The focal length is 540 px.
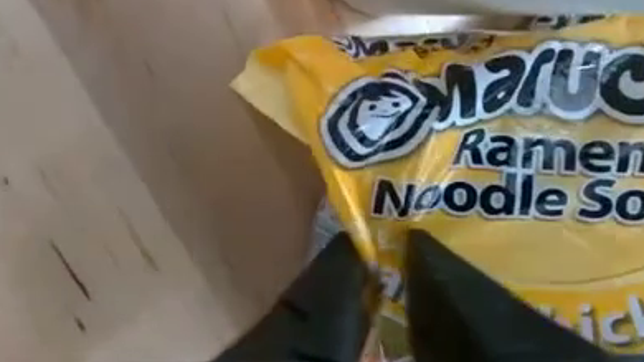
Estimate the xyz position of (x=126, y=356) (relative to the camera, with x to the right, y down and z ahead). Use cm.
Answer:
(-4.1, 3.7, 11.5)

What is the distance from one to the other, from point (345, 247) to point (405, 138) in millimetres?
23

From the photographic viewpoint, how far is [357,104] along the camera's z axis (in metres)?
0.100

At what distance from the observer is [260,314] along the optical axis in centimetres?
13.2

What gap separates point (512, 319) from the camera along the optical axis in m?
0.069

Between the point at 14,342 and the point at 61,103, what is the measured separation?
46 millimetres

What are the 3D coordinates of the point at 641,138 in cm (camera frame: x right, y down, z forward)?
(5.7, -0.8, 9.4)

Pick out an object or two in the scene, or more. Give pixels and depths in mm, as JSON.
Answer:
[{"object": "yellow chicken ramen packet", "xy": [573, 179], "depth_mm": 96}]

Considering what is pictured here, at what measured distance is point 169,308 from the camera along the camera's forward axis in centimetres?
11.9

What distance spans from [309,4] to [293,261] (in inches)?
2.50

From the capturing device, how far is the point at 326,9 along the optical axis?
131 mm

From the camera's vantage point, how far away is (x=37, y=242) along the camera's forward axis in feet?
0.336

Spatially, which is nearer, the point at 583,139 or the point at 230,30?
the point at 583,139

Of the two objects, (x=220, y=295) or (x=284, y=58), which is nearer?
(x=284, y=58)

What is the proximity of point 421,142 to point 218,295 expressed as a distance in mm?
60

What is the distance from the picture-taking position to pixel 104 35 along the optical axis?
10.4cm

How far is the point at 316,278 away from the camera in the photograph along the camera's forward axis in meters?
0.082
